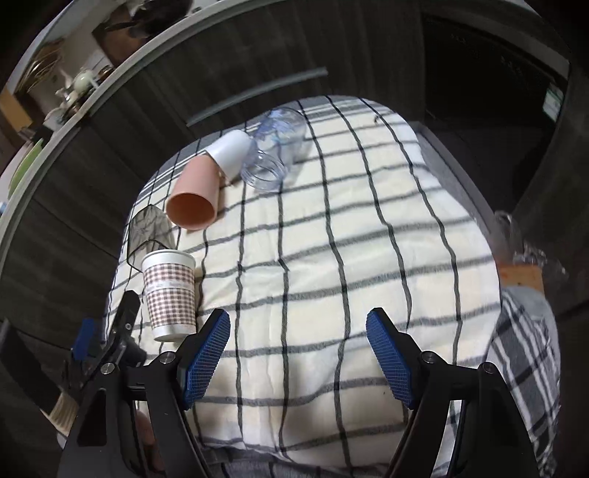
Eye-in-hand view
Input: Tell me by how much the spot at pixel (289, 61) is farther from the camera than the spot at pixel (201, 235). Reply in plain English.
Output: Compared with the spot at pixel (201, 235), the spot at pixel (289, 61) is farther from the lens by 0.290 meters.
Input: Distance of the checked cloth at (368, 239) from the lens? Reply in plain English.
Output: In this image, the depth of the checked cloth at (368, 239) is roughly 0.232 meters.
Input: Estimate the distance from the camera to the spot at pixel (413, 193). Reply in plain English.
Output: The distance from the camera to the spot at pixel (413, 193) is 0.241 meters.
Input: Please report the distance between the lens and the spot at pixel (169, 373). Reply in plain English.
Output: The spot at pixel (169, 373) has a depth from the camera of 0.065 meters.
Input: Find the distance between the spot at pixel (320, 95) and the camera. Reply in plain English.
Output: Seen from the camera, the spot at pixel (320, 95) lies at a depth of 0.733 meters.
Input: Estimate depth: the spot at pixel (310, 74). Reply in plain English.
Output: The picture puts the spot at pixel (310, 74) at a depth of 0.652 meters.
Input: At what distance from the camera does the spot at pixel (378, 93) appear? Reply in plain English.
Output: The picture puts the spot at pixel (378, 93) at a depth of 0.729 meters.
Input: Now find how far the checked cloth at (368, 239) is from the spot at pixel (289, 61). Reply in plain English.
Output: The 3D distance between the spot at pixel (289, 61) and the checked cloth at (368, 239) comes to 0.769 meters.
